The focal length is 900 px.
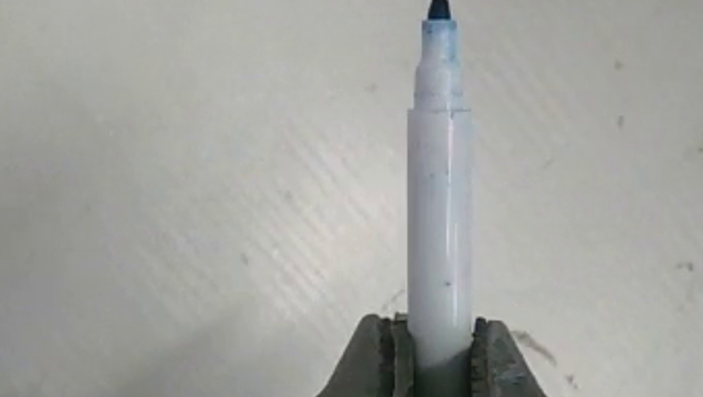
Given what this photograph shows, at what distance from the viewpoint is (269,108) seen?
22.8 centimetres

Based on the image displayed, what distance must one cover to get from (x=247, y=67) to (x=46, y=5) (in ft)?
0.15

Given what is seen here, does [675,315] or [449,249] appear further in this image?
[675,315]

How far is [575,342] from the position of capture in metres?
0.24

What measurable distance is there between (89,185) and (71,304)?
0.03m

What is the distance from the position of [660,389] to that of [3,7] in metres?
0.20

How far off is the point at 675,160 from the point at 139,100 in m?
0.15

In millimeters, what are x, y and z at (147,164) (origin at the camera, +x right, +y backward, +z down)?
(-47, -218, -8)

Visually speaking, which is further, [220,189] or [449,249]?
[220,189]

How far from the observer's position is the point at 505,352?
0.12m

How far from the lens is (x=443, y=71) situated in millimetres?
128

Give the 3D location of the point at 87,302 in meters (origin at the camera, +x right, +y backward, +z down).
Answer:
(-0.059, -0.211, 0.024)

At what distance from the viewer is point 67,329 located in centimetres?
21.0

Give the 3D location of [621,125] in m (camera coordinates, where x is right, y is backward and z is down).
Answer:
(0.078, -0.254, -0.021)

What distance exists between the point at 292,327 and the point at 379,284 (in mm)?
25

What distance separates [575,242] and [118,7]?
0.13m

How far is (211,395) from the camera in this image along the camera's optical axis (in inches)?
8.48

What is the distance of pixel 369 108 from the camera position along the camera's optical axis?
0.768ft

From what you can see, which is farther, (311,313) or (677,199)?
(677,199)

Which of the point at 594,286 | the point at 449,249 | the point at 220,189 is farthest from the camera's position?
the point at 594,286

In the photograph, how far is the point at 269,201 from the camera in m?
0.23

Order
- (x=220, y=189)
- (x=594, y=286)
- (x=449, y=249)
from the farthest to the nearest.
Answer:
(x=594, y=286) > (x=220, y=189) > (x=449, y=249)

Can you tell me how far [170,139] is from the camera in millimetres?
221
